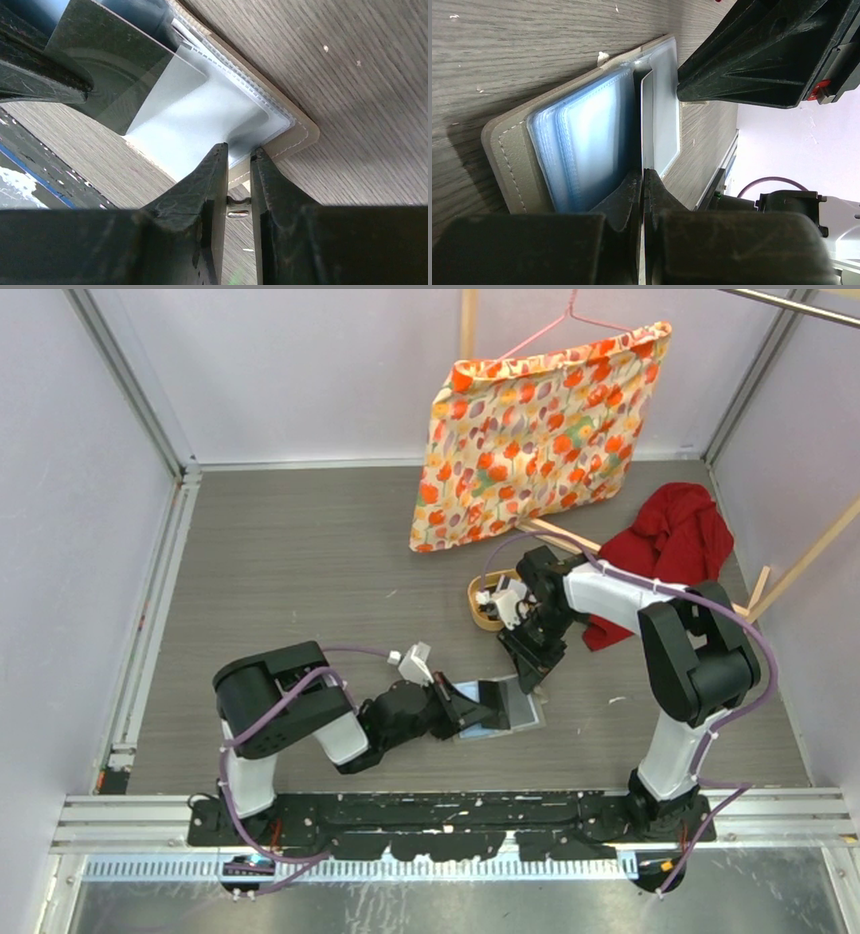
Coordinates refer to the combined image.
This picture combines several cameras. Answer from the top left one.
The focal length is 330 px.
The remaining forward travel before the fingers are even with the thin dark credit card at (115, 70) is 2.1 cm.
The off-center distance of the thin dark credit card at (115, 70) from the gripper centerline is 5.1 cm to the left.
